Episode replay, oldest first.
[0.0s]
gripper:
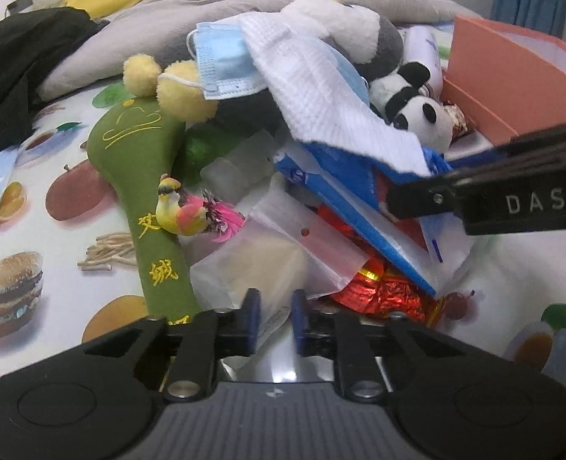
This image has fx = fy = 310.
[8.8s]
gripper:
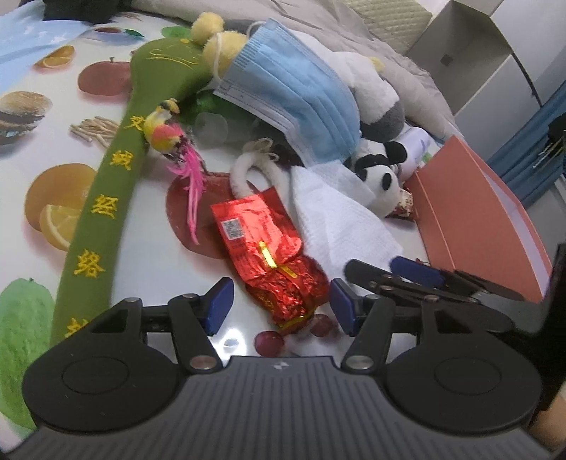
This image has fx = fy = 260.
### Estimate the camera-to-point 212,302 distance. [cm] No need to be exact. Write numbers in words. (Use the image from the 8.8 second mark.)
eleven centimetres

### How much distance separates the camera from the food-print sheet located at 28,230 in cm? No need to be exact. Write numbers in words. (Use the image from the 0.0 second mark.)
twenty-three centimetres

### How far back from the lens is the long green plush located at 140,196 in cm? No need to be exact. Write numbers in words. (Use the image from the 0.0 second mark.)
twenty centimetres

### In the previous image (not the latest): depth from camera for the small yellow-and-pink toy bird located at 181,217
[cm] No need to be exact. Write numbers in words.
seventeen centimetres

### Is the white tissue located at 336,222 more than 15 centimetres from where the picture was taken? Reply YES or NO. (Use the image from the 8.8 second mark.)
YES

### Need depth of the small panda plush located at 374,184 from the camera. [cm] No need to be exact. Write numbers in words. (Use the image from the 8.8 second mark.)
twenty-five centimetres

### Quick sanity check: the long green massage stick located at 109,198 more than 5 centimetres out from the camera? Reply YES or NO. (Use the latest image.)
YES

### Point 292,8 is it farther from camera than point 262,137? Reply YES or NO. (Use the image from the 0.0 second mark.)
YES

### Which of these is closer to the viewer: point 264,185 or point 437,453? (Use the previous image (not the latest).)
point 437,453

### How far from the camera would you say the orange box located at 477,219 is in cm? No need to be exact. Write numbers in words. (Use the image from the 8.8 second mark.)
twenty-four centimetres

